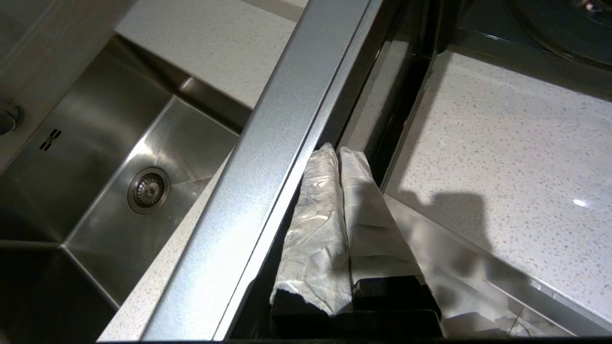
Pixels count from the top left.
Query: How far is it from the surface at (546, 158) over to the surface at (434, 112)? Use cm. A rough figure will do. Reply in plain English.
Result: Best guess: 13 cm.
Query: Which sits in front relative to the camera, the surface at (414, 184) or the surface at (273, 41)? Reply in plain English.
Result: I'd say the surface at (414, 184).
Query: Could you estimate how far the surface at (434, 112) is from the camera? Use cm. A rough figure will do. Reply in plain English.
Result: Around 37 cm.
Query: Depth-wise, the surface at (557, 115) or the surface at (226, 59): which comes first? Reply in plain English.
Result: The surface at (557, 115) is closer to the camera.
